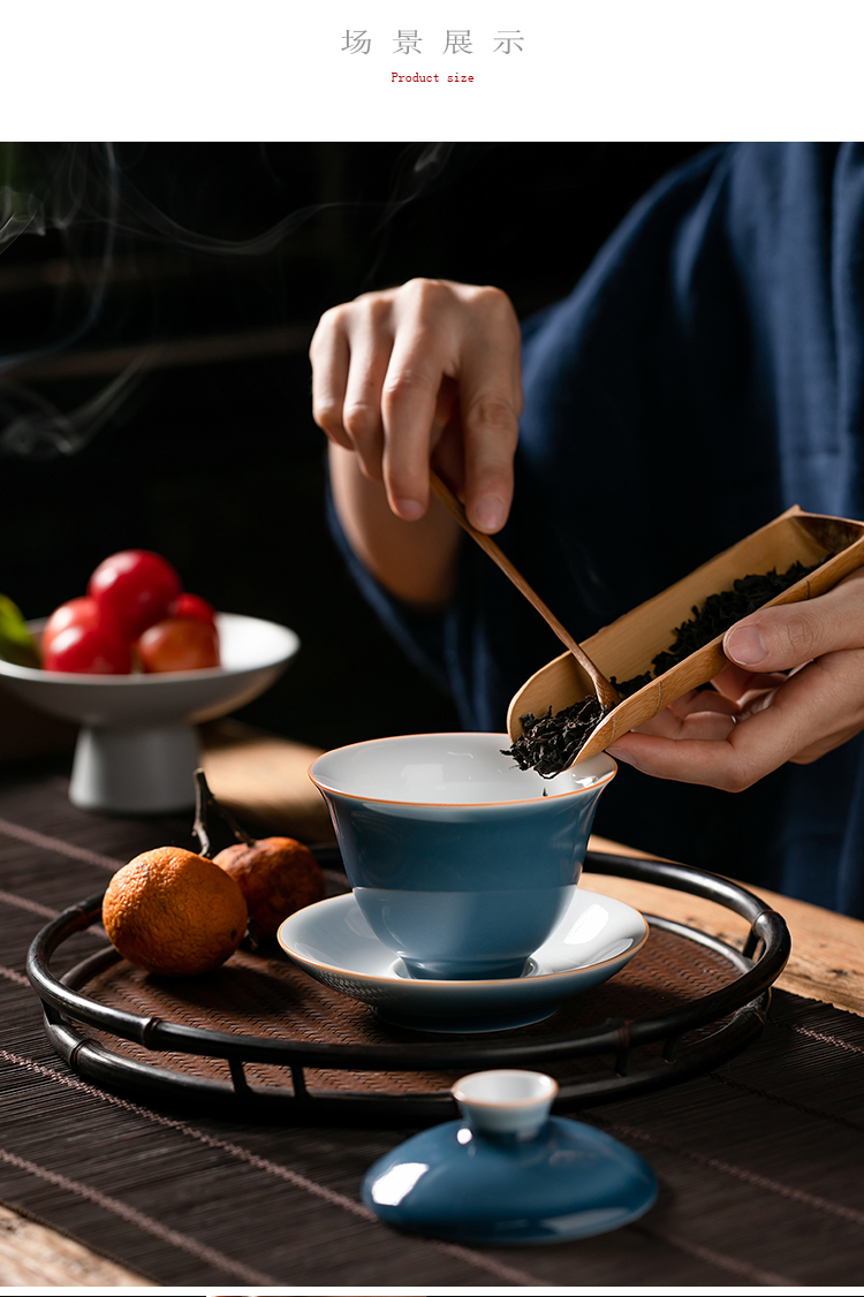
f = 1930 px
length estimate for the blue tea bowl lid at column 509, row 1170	7.4 centimeters
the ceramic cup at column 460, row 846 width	9.0 centimeters
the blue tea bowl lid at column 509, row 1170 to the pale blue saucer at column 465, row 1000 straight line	8.3 centimeters
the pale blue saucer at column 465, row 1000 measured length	10.9 centimeters
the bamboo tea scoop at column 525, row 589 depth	71.2 centimeters
